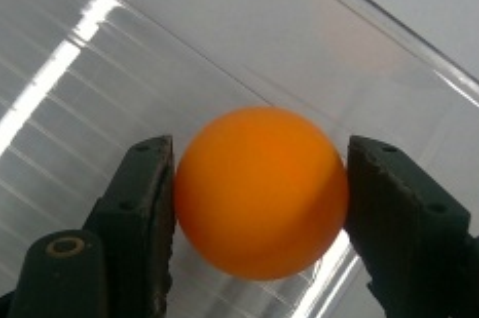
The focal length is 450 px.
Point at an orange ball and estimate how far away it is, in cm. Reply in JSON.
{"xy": [260, 183], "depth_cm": 8.3}
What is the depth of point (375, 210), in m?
0.085
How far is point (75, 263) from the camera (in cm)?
6.3
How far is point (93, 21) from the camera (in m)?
0.146
